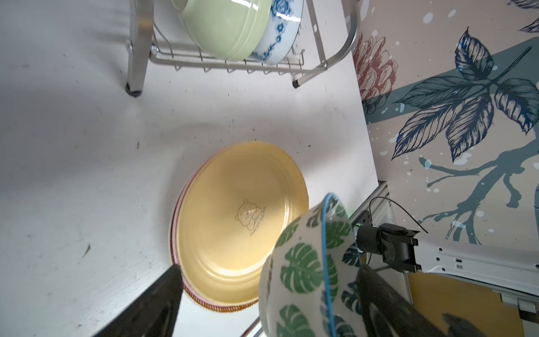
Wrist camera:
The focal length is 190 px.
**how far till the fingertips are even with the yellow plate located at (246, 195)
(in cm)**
16.3 cm forward.

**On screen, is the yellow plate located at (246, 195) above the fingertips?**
Yes.

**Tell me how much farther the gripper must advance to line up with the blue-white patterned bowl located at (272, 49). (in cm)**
About 20.6 cm, forward only.

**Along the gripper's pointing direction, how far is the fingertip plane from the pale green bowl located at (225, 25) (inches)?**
Approximately 5.8 in.

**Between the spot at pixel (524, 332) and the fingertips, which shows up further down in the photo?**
The spot at pixel (524, 332) is further down in the photo.

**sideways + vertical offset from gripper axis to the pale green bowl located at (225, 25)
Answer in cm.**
Aligning the claw with the pale green bowl located at (225, 25) in the end effector's frame takes 3.7 cm to the left and 11.6 cm up.

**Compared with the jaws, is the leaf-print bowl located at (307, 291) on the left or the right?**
I'm going with right.

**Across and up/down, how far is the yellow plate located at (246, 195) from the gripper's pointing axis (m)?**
The alignment correction needed for the yellow plate located at (246, 195) in the gripper's own frame is 0.029 m to the left and 0.072 m down.

